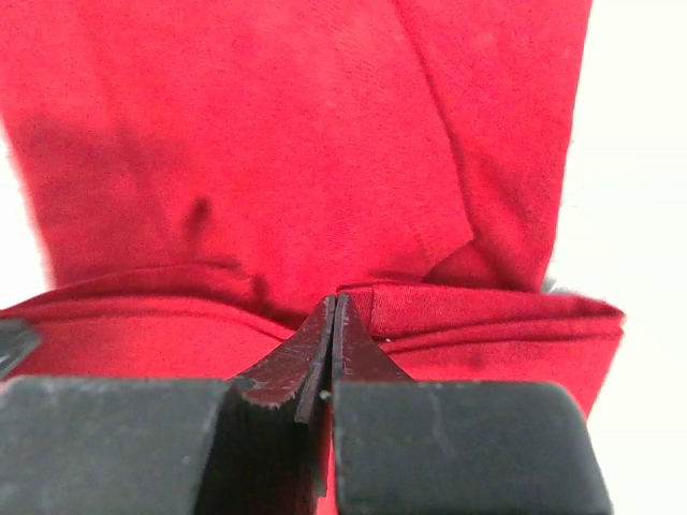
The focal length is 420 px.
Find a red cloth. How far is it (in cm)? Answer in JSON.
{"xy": [232, 161], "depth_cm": 16.7}
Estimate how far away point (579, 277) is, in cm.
18.2
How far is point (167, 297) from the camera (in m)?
0.176
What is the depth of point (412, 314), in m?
0.168
